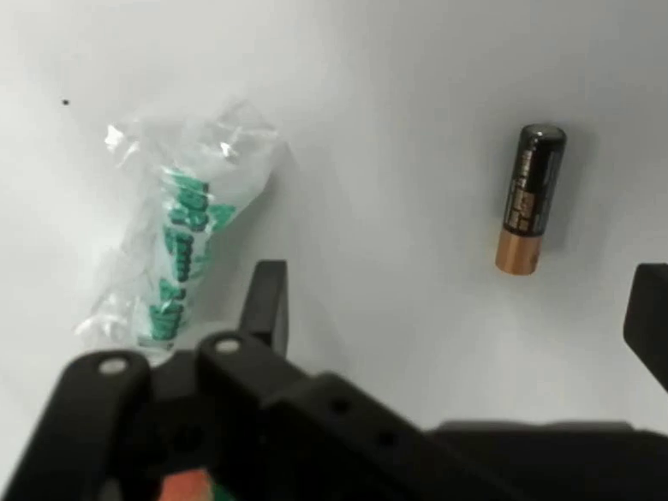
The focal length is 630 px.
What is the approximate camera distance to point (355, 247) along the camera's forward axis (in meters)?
0.214

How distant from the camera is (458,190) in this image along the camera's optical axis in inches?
8.09

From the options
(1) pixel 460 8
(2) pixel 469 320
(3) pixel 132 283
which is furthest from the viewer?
(2) pixel 469 320

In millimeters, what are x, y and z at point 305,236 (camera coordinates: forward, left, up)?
(211, 10, 5)

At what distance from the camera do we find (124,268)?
0.209 meters

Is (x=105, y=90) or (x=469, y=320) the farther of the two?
(x=469, y=320)

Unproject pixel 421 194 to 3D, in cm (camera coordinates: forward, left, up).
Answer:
(20.5, -2.9, 1.8)

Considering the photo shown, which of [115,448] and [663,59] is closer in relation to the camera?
[115,448]

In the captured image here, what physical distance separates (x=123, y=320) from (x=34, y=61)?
0.081m

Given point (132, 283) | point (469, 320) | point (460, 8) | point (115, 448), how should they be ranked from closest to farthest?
point (115, 448), point (460, 8), point (132, 283), point (469, 320)

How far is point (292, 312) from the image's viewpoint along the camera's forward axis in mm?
225

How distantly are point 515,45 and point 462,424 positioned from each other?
12.6 cm

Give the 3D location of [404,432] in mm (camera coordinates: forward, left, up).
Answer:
(85, -10, -25)

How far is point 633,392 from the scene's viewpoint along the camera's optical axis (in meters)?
0.253

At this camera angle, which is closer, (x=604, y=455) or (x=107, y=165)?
(x=604, y=455)

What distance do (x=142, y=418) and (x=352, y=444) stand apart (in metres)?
0.037

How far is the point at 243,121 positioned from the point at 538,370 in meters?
0.148

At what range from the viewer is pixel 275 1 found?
0.572ft

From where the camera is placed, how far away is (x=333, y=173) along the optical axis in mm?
200

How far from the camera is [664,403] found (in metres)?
0.257

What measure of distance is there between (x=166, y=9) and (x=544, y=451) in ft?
0.487

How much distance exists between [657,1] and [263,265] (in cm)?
13.6

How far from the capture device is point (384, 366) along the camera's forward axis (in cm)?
24.0
